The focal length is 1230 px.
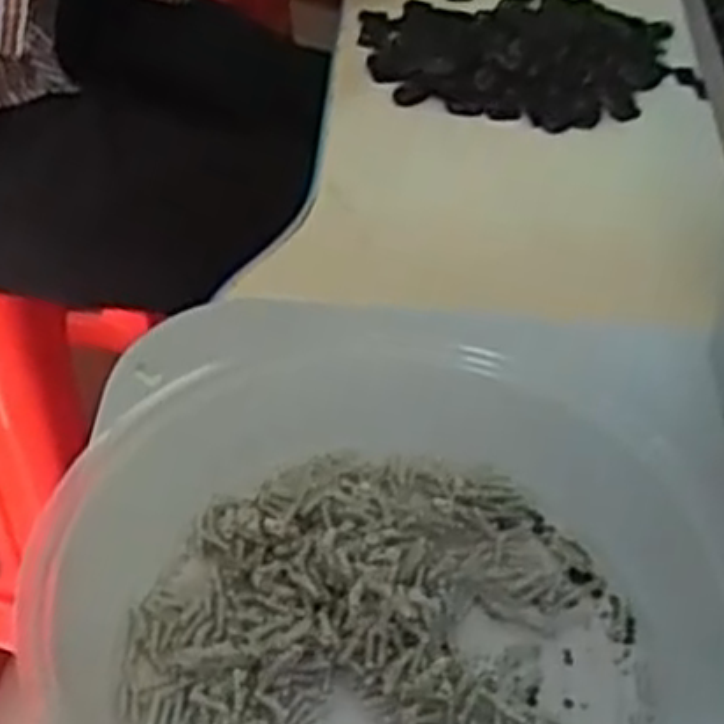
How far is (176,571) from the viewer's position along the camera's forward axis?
1.206 ft

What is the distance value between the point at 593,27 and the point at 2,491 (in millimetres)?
573

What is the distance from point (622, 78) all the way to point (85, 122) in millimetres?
328

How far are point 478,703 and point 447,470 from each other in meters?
0.081

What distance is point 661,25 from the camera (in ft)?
2.456

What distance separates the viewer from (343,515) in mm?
361

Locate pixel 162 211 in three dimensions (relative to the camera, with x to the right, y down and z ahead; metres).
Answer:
(-0.118, -0.088, 0.741)

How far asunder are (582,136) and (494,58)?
6.4 cm

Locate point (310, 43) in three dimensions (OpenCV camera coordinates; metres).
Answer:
(-0.038, -0.236, 0.937)

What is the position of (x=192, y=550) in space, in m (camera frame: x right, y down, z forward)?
(-0.051, 0.057, 0.370)

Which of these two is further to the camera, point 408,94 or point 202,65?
point 202,65

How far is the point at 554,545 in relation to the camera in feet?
1.243

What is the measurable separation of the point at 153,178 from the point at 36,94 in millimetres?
123

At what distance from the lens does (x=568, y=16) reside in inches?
29.06

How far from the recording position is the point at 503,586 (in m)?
0.364

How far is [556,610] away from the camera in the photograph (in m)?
0.363

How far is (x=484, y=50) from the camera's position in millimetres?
701

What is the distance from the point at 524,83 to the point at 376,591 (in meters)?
0.412

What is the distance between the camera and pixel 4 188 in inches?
30.59
